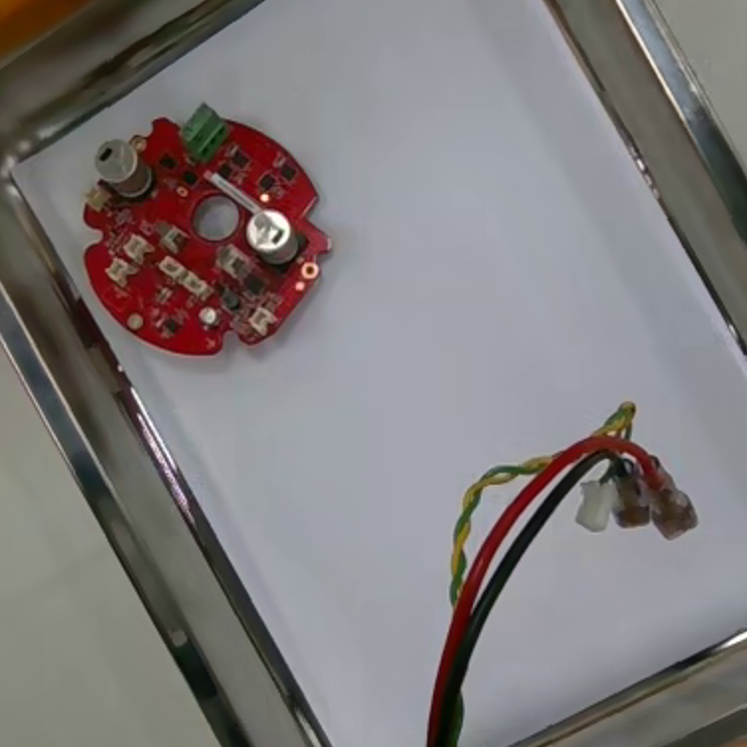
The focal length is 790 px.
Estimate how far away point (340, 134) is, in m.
0.297
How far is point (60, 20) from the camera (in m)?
0.307
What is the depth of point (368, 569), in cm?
30.8
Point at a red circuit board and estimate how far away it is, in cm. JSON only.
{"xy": [149, 267], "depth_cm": 29.6}
